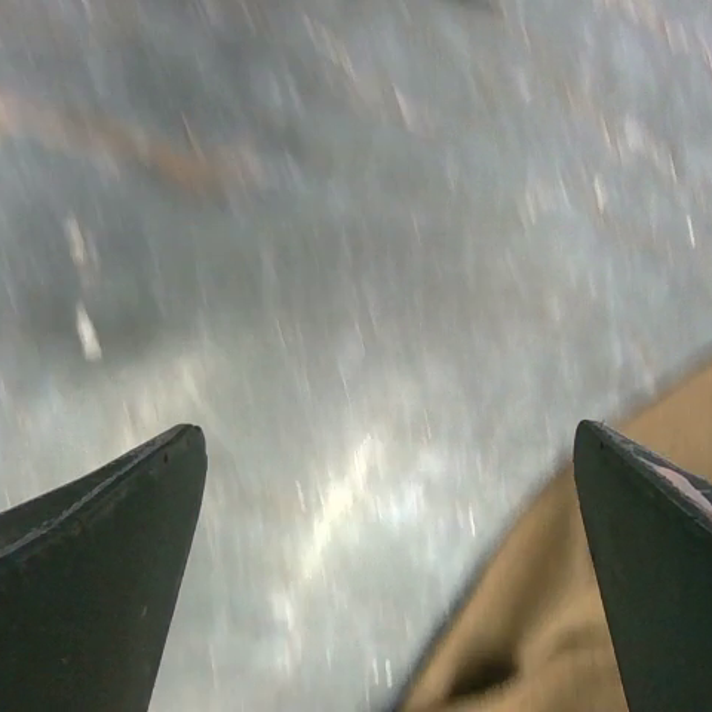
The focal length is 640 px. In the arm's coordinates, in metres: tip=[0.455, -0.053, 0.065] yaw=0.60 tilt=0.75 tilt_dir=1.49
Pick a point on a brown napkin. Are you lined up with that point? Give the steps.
Brown napkin: pixel (521, 656)
Spot straight below the gripper: (293, 368)
Error right in the picture ~ 0.092 m
Error up in the picture ~ -0.145 m
Picture right, in the arm's axes = (cos(yaw), sin(yaw)) = (cos(0.60), sin(0.60)) = (0.825, 0.565)
Picture up, in the arm's axes = (-sin(yaw), cos(yaw)) = (-0.565, 0.825)
Move = error right * picture right + error up * picture up = 0.092 * (0.825, 0.565) + (-0.145) * (-0.565, 0.825) = (0.158, -0.068) m
Target = tip + move = (0.455, -0.053) + (0.158, -0.068) = (0.613, -0.121) m
Distance to move = sqrt(0.158**2 + (-0.068)**2) = 0.172 m
Lined up (within 0.02 m)? 0.172 >= 0.02, so no
